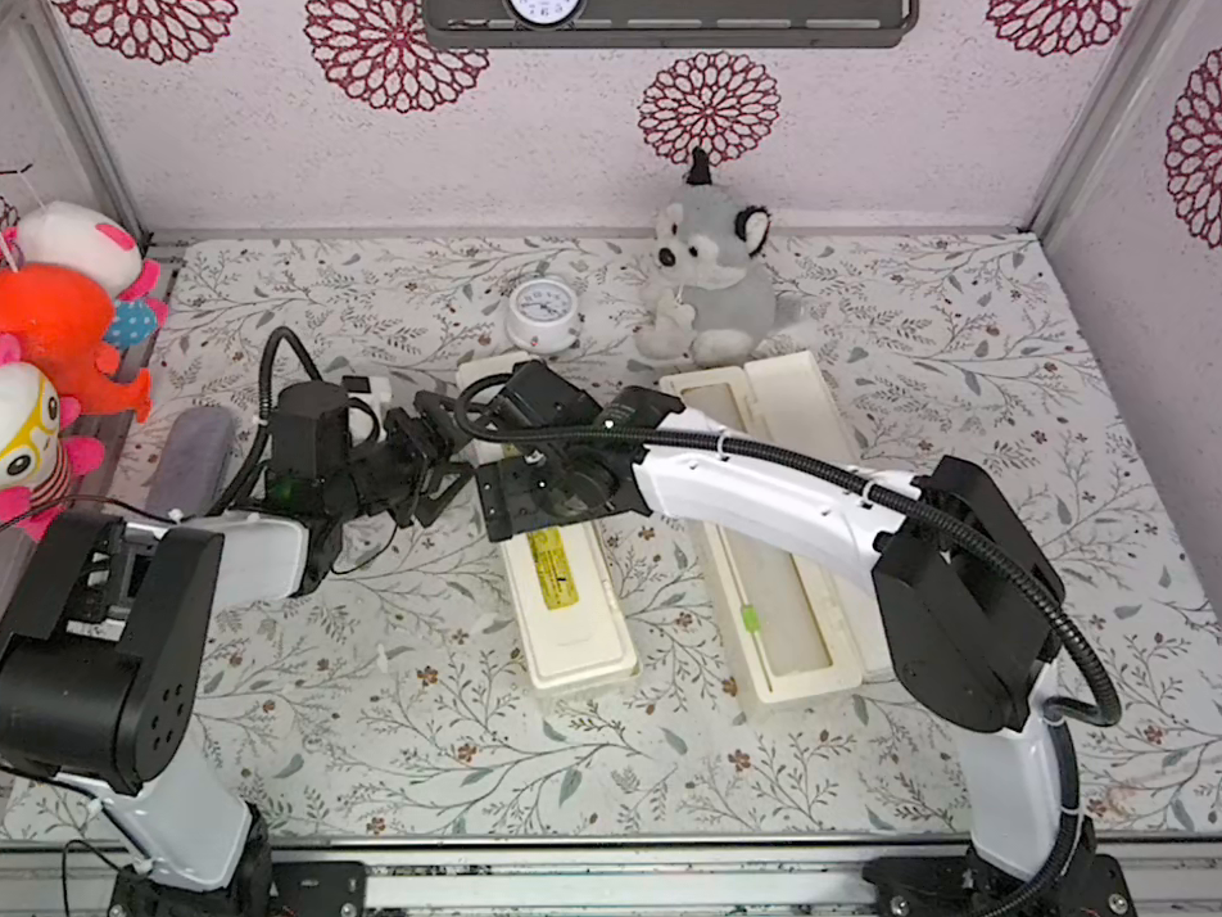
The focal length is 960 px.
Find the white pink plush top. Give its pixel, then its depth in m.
(82, 239), 0.965 m
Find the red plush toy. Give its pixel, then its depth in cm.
(57, 316), 89.0 cm
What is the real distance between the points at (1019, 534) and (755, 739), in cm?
40.5
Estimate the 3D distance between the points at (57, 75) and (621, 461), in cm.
80.8
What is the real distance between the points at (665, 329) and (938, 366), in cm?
32.8
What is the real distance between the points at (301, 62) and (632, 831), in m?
0.852
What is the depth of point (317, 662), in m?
0.889
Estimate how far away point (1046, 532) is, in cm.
97.2
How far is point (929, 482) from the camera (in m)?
0.536
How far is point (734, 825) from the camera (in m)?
0.800
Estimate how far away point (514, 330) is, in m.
1.121
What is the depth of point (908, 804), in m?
0.810
